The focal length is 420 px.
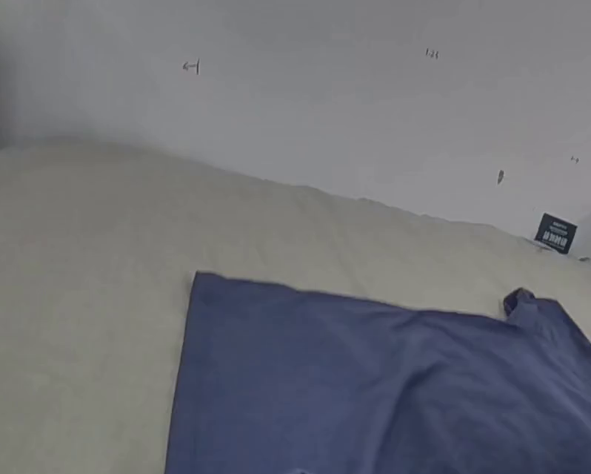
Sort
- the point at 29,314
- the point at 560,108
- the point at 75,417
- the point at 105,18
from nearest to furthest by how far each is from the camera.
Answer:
the point at 75,417 < the point at 29,314 < the point at 105,18 < the point at 560,108

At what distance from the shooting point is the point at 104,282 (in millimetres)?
428

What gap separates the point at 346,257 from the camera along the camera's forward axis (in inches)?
26.48

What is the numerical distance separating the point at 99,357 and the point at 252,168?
0.94 meters

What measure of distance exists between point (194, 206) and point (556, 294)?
783 mm

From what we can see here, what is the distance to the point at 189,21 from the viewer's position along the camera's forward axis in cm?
106.1

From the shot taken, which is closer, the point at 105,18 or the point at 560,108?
the point at 105,18

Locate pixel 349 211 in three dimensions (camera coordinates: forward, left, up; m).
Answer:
(0.980, -0.125, 0.062)

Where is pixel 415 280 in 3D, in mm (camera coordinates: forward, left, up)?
(656, -192, -65)

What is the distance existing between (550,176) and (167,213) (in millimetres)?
1246

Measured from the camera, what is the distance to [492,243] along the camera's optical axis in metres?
1.09

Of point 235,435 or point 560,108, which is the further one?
point 560,108

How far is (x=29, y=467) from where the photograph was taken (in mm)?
205

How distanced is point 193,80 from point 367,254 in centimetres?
73.8

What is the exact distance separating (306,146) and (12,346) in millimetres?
1005

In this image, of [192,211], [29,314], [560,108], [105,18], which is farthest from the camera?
[560,108]

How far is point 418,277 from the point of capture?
26.60 inches

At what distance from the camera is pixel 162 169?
36.86 inches

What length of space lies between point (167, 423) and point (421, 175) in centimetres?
113.5

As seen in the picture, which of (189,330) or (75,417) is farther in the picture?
(189,330)

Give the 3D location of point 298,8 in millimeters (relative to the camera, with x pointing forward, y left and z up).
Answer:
(1070, -17, 633)

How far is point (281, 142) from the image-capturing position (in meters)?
1.19

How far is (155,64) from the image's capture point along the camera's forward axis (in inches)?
42.95
